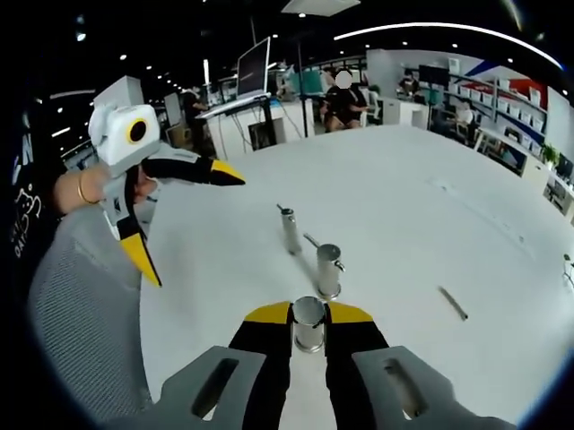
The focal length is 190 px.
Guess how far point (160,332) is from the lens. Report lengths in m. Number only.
0.149

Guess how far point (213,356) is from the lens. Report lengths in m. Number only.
0.049

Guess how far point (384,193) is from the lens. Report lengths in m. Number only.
0.321

